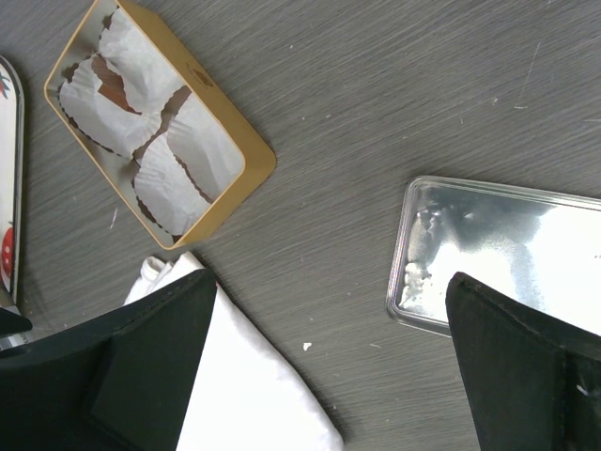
I'd like the distance from the camera to the spot at pixel (x=515, y=151).
A) 280 mm B) 543 mm
Answer: A)
Check whether the distance from the camera to the spot at pixel (x=523, y=70) is below 100 mm.
A) No B) Yes
Answer: A)
How far is the spot at pixel (x=38, y=57) from the spot at pixel (x=515, y=151)?
A) 897 mm B) 468 mm
Answer: B)
At what distance from the camera does the spot at pixel (x=349, y=50) appear?
A) 185 mm B) 315 mm
Answer: B)
What is the distance between the camera and the spot at pixel (x=38, y=57)?
A) 661 mm B) 441 mm
Answer: B)
Out of the spot at pixel (x=119, y=321) and the spot at pixel (x=136, y=147), which is closer in?
A) the spot at pixel (x=136, y=147) B) the spot at pixel (x=119, y=321)
Answer: B)
